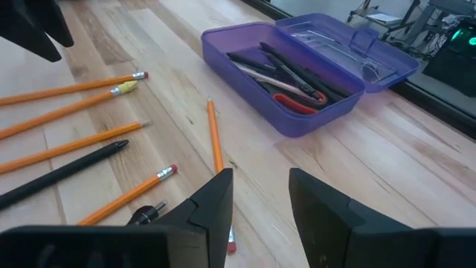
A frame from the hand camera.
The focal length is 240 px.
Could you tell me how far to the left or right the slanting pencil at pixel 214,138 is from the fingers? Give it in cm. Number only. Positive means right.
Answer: -3.7
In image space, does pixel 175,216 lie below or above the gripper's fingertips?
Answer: below
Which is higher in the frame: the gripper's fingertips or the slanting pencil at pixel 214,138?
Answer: the slanting pencil at pixel 214,138
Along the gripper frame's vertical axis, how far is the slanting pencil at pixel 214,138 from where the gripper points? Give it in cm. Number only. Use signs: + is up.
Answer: -3.7
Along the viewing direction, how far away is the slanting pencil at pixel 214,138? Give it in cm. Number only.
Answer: 25.8
